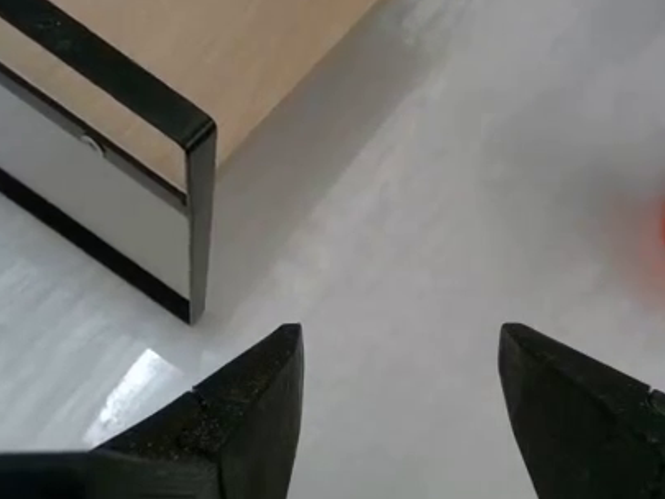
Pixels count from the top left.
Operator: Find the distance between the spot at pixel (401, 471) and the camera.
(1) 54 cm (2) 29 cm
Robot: (2) 29 cm
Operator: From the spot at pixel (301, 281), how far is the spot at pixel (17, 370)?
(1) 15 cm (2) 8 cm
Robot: (1) 15 cm
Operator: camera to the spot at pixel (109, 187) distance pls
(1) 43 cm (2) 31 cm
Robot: (2) 31 cm
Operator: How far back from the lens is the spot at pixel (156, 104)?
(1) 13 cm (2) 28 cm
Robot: (1) 13 cm
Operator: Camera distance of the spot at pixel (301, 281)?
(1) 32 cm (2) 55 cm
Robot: (1) 32 cm
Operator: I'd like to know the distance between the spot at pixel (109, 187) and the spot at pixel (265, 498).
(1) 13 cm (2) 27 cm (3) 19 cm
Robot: (2) 27 cm
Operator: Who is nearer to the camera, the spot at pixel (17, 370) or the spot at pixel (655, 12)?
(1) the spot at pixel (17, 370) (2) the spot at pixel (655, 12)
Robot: (1) the spot at pixel (17, 370)
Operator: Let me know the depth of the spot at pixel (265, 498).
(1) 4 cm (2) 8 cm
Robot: (2) 8 cm
